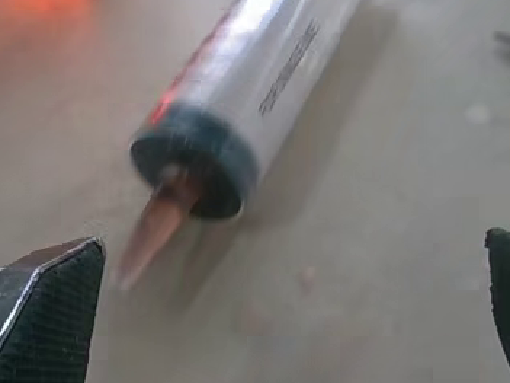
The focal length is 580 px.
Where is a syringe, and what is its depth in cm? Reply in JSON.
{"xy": [215, 131], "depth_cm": 14.9}
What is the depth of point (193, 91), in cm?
15.7
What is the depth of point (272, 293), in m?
0.157
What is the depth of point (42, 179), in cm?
18.9
